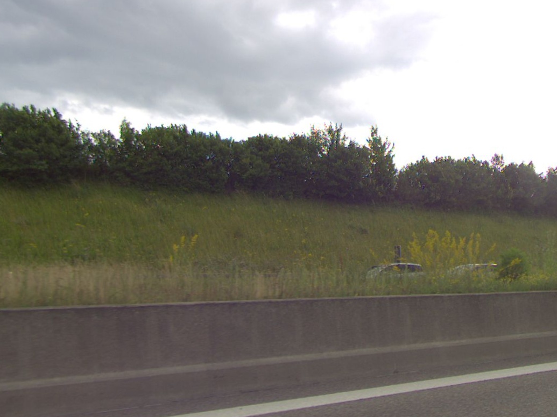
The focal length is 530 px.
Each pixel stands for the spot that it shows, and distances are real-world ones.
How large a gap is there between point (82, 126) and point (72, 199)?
692 centimetres

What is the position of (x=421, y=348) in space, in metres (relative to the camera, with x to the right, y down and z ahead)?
(1.85, 1.74, 6.66)

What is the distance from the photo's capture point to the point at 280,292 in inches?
250

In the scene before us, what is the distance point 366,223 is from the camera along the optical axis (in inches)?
1785

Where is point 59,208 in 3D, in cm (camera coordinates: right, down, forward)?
(-1398, 2, 3493)

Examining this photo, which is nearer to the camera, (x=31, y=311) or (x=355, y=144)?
(x=31, y=311)

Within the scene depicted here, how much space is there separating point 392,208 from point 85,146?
2743 cm

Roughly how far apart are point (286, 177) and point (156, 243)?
51.8 feet

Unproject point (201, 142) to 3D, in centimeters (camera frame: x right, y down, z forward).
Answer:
(-614, -506, 4339)

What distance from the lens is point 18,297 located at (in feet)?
17.5

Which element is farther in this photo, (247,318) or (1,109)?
(1,109)

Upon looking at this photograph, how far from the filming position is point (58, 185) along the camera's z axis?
38000 mm

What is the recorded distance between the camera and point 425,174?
55.4 m

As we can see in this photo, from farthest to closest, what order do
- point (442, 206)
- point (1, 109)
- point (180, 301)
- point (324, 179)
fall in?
point (442, 206), point (324, 179), point (1, 109), point (180, 301)

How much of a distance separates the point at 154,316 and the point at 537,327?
5850mm

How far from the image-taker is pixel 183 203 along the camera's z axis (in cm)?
4008

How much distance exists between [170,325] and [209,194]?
3799cm

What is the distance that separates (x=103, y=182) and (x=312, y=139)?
1918 cm

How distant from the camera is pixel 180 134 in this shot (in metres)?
43.4

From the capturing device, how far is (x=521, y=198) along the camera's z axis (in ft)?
198

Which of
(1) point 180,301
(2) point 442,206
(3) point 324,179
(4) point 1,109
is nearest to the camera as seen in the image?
(1) point 180,301

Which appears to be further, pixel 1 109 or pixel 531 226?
pixel 531 226

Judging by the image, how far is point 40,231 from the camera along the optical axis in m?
32.2
